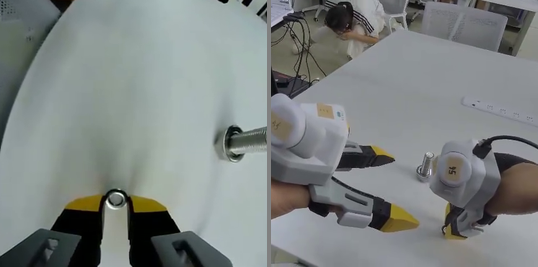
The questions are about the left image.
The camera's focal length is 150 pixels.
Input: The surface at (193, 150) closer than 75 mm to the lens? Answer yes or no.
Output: no
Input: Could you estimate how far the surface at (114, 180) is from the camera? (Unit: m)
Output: It's about 0.123 m away.
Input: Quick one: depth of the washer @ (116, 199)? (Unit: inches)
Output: Somewhere near 4.7 in.
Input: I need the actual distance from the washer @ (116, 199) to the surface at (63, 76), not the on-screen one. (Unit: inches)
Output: My estimate is 4.9 in.
